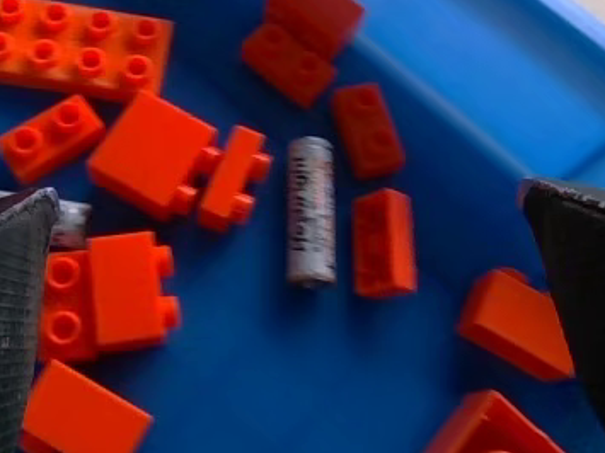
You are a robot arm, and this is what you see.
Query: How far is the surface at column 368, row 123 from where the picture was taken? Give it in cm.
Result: ~21.9 cm
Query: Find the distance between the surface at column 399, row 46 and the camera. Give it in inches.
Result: ~8.9 in
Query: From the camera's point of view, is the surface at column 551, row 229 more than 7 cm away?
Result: Yes
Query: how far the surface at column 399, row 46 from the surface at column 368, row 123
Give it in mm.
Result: ~31 mm
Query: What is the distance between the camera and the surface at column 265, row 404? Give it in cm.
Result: ~18.5 cm
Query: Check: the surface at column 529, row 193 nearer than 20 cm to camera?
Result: Yes
